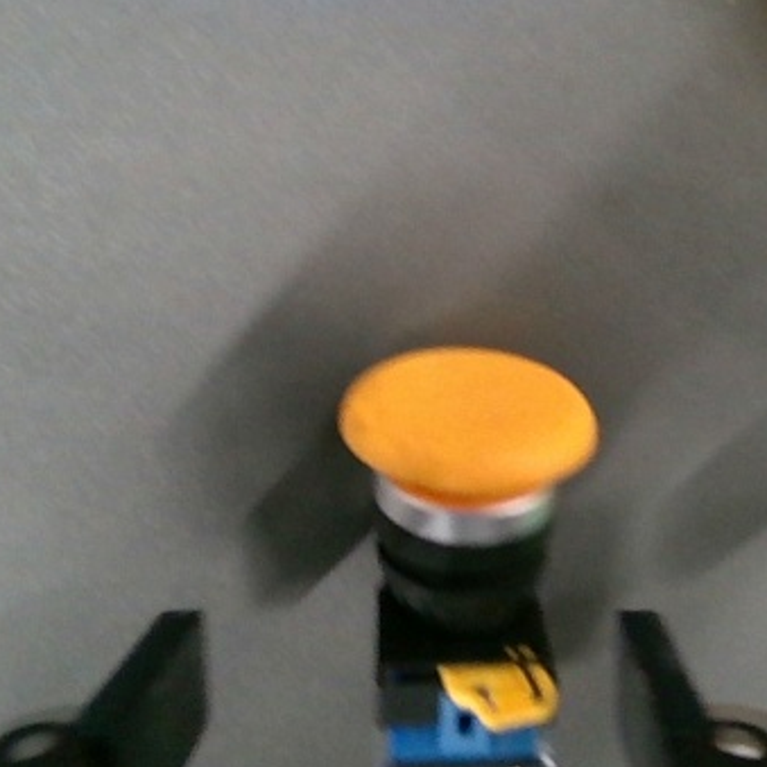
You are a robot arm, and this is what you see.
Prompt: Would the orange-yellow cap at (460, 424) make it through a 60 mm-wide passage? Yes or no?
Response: Yes.

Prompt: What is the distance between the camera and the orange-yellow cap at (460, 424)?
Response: 13.2 cm.

